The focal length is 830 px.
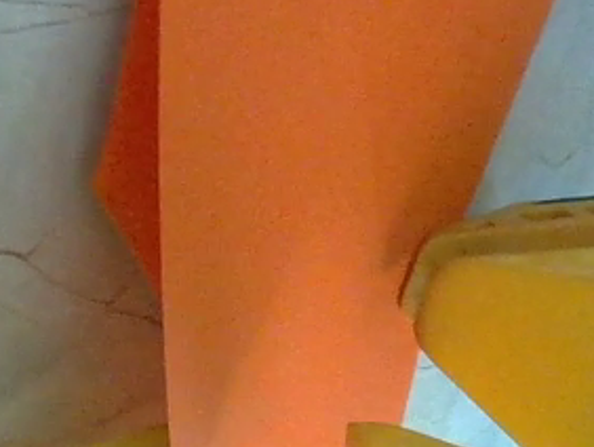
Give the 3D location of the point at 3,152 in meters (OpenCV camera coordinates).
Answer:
(-0.027, -0.006, 0.074)

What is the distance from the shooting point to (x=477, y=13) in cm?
13.1

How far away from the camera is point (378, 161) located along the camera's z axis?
12.5cm

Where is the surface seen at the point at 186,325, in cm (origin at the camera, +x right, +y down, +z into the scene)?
(-1.4, 1.2, 10.3)

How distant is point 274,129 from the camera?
0.334ft

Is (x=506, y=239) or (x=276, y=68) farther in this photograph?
(x=506, y=239)

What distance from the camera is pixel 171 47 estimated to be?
0.083m

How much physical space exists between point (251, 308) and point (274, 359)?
0.013 m

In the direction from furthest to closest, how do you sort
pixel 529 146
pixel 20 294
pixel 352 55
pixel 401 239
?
pixel 529 146
pixel 401 239
pixel 352 55
pixel 20 294

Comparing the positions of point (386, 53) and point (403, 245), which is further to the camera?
point (403, 245)

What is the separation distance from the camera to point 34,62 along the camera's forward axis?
0.237 ft

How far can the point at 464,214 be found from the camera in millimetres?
159

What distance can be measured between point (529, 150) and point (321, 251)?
7.5 centimetres

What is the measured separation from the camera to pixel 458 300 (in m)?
0.132

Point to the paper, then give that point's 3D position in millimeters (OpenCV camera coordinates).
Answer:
(382, 5), at (11, -29, 109)

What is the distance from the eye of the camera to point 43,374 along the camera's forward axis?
0.295 ft

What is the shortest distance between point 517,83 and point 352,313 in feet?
0.181
